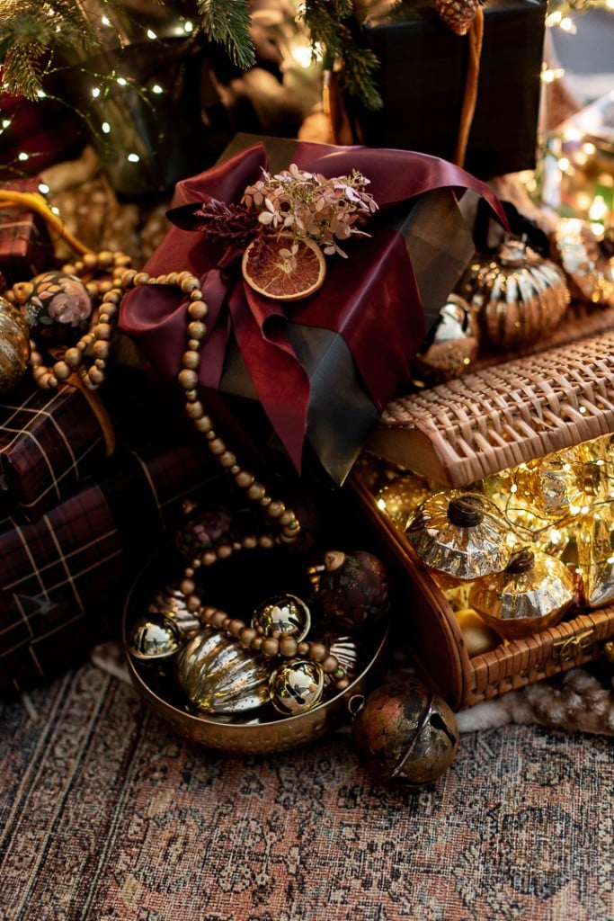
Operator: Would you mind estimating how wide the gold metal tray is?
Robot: 19.0 cm
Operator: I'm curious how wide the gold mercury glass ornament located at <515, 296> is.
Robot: 9.2 cm
